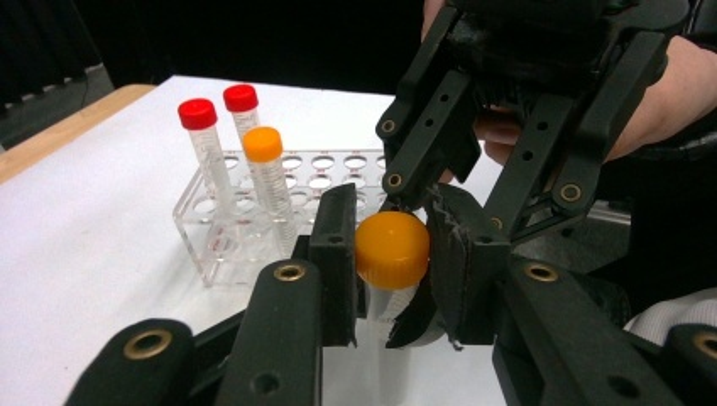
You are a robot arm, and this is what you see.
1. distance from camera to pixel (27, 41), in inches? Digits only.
72.2
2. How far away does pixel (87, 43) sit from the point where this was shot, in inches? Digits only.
83.3
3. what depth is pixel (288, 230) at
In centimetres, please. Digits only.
23.8
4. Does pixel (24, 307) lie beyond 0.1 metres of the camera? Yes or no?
Yes.
